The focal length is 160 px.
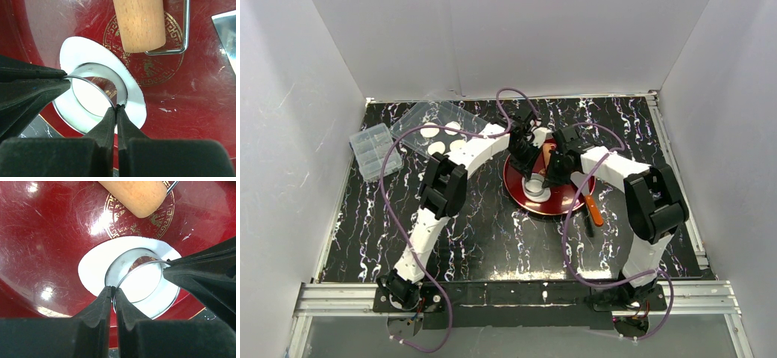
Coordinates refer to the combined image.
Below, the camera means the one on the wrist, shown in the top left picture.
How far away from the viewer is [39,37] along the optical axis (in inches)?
6.67

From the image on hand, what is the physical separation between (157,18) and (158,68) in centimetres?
4.9

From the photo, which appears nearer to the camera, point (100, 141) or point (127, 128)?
point (100, 141)

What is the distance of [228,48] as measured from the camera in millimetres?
106

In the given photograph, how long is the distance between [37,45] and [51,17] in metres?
0.041

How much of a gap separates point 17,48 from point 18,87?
0.365ft

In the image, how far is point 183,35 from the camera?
115 mm

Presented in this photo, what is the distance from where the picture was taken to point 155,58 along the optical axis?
13.3 centimetres

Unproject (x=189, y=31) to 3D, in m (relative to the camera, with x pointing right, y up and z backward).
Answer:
(0.051, 0.041, -0.113)

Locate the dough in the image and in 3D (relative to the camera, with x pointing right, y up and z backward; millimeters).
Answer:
(80, 50), at (-37, 37, -157)

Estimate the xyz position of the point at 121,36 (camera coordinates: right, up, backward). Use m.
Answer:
(0.002, 0.035, -0.108)

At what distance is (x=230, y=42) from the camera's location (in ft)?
0.343

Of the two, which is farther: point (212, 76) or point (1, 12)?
point (1, 12)

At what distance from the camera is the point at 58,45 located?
165 mm

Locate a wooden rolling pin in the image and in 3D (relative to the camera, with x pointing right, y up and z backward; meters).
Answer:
(139,25), at (0.013, 0.038, -0.095)

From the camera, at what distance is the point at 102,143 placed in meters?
0.071

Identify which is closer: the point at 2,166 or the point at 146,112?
the point at 2,166

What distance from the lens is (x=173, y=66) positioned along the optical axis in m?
0.131

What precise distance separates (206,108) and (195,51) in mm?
54
